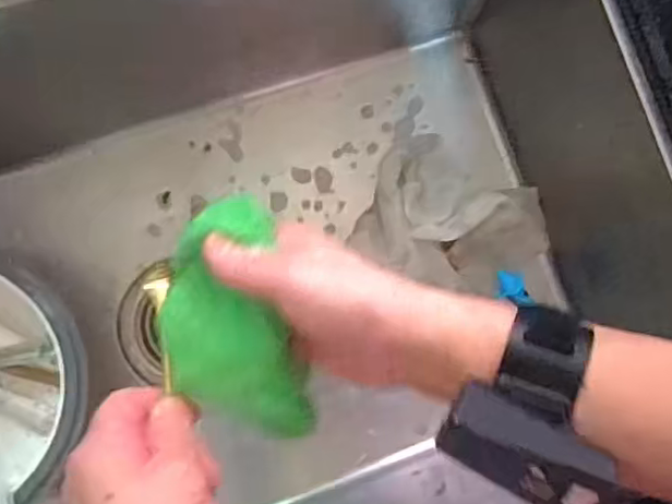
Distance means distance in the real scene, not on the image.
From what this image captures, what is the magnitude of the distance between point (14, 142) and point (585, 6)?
0.543 metres

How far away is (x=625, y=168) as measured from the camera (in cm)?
43.9

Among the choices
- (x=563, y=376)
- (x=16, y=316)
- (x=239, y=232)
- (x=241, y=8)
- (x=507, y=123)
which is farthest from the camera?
(x=241, y=8)

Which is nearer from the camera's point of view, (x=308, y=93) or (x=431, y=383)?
(x=431, y=383)

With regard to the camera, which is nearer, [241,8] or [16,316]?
[16,316]

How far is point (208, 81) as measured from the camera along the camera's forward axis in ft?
2.337

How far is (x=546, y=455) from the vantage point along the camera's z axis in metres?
0.265

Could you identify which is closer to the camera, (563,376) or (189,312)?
(563,376)

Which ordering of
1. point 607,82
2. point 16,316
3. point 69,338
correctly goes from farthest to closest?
point 16,316 → point 69,338 → point 607,82

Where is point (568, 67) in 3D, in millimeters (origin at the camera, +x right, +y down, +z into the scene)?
(164, -130, 471)

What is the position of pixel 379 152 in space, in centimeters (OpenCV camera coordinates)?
(3.8, -8.7, 59.6)

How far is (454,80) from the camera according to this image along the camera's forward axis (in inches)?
23.91

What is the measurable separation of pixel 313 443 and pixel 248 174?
336 millimetres

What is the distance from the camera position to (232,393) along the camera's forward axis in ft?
1.164

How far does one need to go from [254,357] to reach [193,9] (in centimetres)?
45.4

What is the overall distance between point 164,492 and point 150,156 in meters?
0.346

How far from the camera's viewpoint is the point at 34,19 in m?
0.673

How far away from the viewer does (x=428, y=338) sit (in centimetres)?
30.6

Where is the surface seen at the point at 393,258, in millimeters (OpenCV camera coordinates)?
(48, 5, 569)

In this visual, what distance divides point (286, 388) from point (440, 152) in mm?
302

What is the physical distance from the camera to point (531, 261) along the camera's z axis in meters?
0.588

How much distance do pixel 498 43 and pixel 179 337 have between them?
1.227 feet

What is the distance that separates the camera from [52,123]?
2.314ft
